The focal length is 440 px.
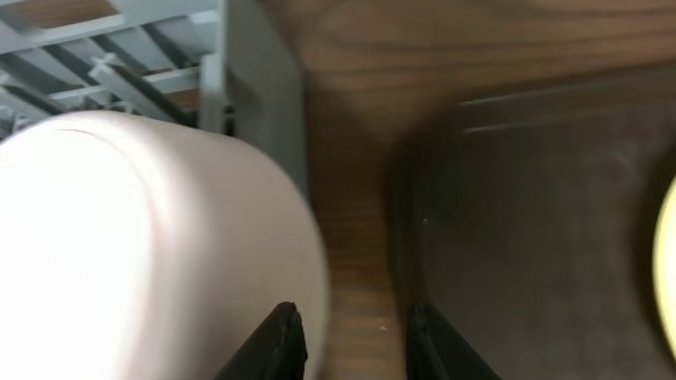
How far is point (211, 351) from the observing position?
0.335 ft

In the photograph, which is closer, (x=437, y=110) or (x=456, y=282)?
(x=456, y=282)

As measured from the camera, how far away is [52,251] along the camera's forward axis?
10.9cm

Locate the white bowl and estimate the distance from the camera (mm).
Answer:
(102,263), 104 mm

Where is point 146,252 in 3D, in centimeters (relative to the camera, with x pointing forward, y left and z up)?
(10.1, 4.4, -1.4)

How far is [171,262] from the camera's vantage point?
0.10 metres

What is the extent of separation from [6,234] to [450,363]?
11.5 cm

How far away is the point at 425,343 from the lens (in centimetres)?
7.1

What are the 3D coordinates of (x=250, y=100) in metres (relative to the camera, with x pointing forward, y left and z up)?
(0.188, 0.038, 0.039)

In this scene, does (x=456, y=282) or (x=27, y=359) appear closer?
(x=27, y=359)

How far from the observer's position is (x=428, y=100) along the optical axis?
0.25m

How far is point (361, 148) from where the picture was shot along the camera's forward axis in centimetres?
24.8

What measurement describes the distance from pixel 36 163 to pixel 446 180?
0.18 meters

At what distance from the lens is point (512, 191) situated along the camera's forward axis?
22.3cm

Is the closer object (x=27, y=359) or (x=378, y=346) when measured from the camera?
(x=27, y=359)

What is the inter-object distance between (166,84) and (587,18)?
255 mm

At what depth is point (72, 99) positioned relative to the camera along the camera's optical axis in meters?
0.28

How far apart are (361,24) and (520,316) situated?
0.19 metres
